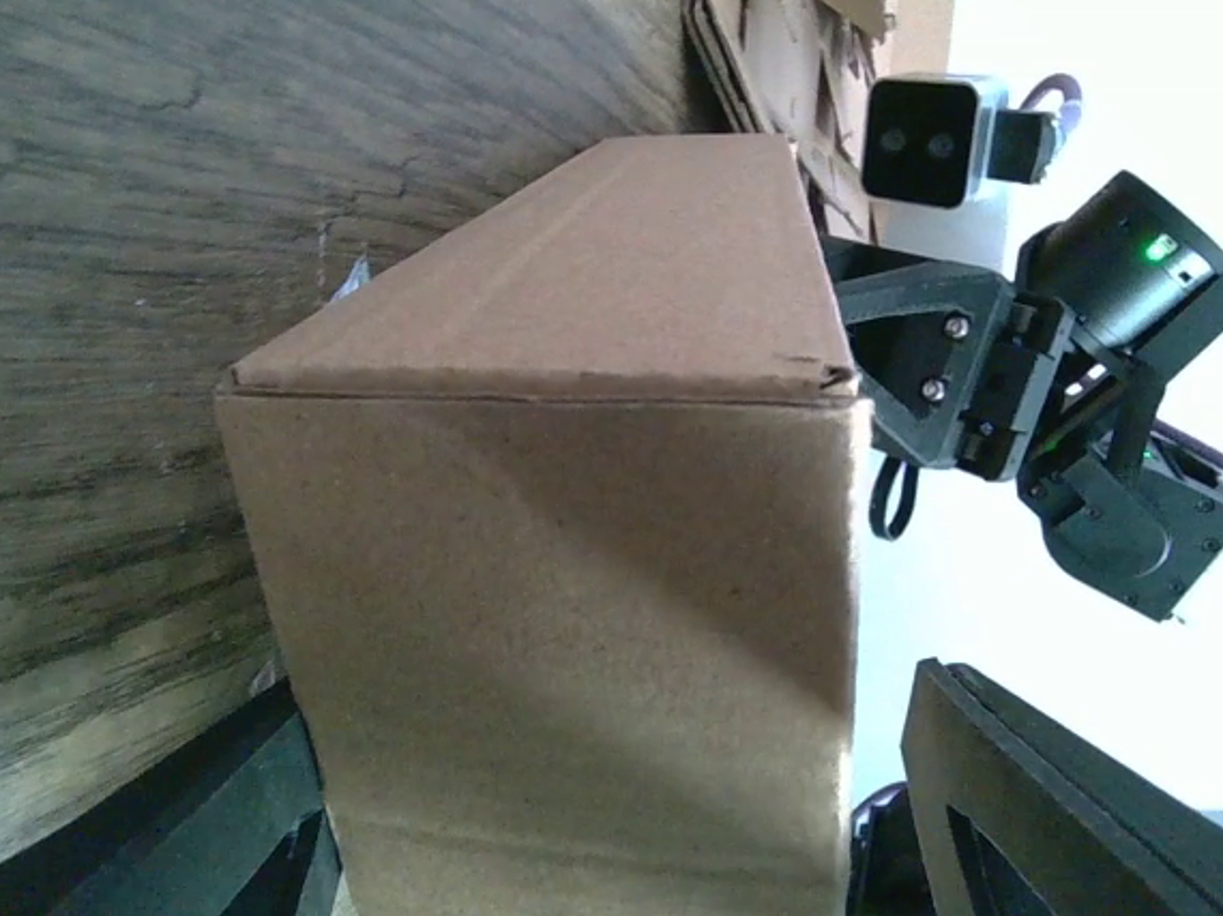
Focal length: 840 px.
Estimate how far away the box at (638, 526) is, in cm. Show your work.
Physical size: about 5.2 cm
Edges: (247, 526), (850, 526)
Apparent size = 850 - 247 = 603 px
Distance = focal length * physical size / apparent size = 840 * 5.2 / 603 = 7.2 cm
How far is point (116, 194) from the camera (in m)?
0.10
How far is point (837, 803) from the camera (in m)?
0.08
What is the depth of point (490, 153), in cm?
17.6
